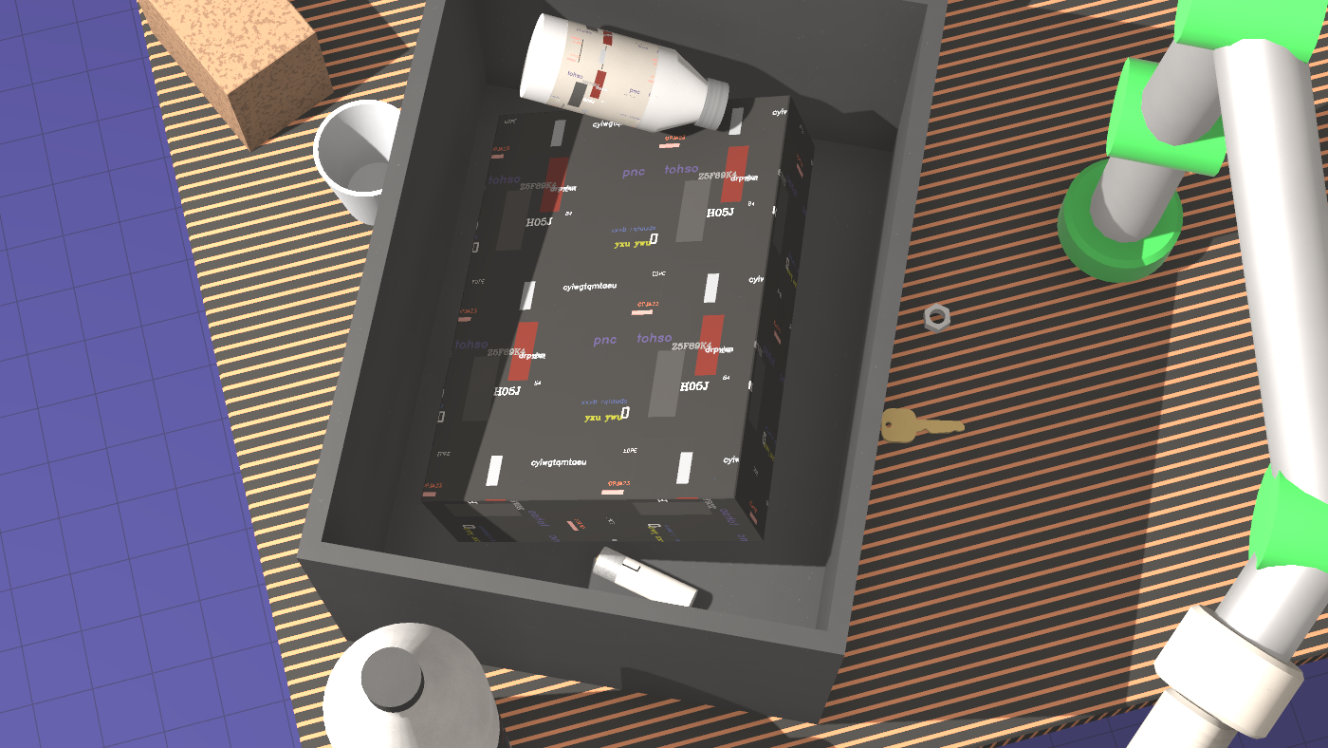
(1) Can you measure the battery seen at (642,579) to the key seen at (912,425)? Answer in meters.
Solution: Straight line: 0.20 m.
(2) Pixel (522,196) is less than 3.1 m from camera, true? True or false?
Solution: True.
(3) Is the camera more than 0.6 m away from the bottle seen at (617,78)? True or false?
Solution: True.
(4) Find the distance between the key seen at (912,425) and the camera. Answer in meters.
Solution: The key seen at (912,425) sits about 1.54 m away.
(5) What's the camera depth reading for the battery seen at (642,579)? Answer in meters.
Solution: Estimated at 1.49 m.
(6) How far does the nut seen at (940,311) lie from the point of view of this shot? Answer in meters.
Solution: It's roughly 1.56 m from the lens.
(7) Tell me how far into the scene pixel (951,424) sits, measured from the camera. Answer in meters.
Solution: I'd say 1.54 m.
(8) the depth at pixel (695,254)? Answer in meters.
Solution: Looks like 1.43 m.
